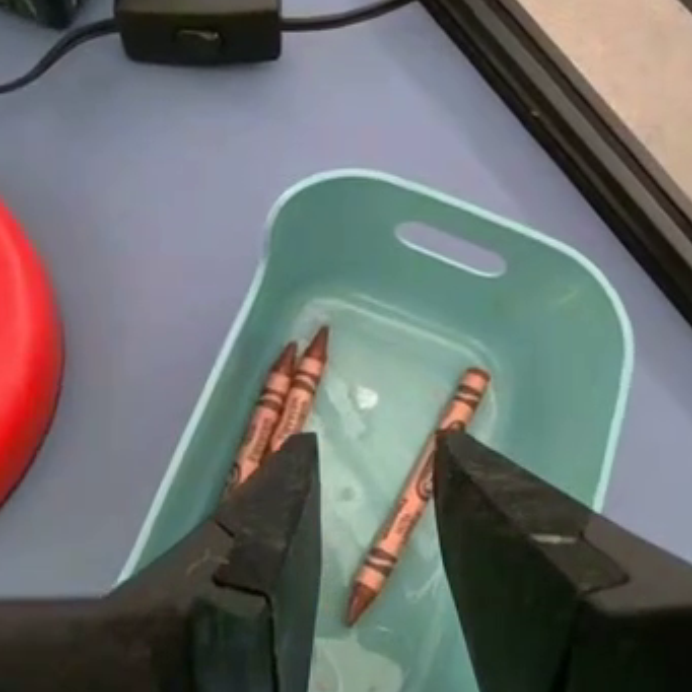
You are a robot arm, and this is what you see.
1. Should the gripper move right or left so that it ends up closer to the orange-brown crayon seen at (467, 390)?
Right
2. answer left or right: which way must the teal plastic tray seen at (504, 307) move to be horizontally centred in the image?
Left
